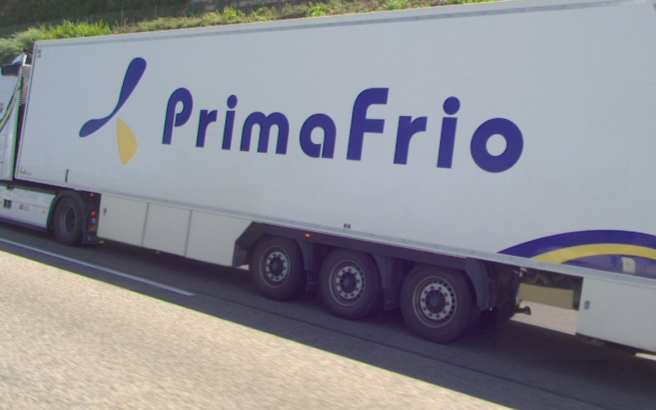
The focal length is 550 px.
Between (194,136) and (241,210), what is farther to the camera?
(194,136)

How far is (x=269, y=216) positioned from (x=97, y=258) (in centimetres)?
393

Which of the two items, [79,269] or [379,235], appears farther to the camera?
[79,269]

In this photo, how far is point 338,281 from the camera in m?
7.51

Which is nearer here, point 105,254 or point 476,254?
point 476,254

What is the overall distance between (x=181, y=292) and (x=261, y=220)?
1457 mm

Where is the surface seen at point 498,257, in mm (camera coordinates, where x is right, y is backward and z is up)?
(1919, -6005, -561)

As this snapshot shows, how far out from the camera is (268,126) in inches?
330

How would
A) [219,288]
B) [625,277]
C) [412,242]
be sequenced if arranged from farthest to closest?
[219,288], [412,242], [625,277]

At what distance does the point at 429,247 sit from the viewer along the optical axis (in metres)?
6.54

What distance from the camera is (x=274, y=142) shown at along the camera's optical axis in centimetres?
826

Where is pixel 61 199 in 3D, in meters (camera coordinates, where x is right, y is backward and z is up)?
(-5.27, -11.70, 0.10)

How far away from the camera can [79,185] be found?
447 inches

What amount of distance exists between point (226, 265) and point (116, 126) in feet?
12.5

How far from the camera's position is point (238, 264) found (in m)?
8.58

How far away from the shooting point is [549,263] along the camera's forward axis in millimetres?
5643

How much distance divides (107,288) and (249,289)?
2.10 m

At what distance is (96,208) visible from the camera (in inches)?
431

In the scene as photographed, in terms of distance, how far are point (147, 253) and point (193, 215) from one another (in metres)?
3.01

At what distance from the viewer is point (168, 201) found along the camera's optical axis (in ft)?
31.6

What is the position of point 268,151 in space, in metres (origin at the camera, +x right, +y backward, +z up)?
(-0.85, -8.29, 0.76)

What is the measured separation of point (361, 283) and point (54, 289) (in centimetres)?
378

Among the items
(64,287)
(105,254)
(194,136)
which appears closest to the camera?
(64,287)
